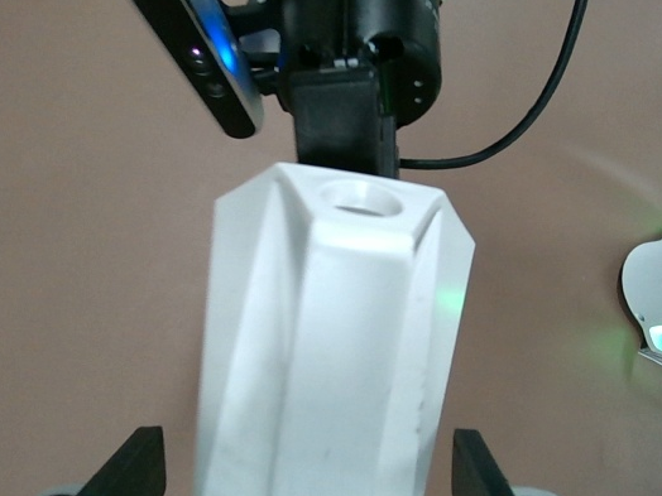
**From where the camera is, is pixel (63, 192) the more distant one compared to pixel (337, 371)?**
yes

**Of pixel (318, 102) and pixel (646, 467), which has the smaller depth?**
pixel (318, 102)

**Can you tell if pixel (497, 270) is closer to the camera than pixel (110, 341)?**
no

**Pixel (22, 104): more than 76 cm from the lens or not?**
no

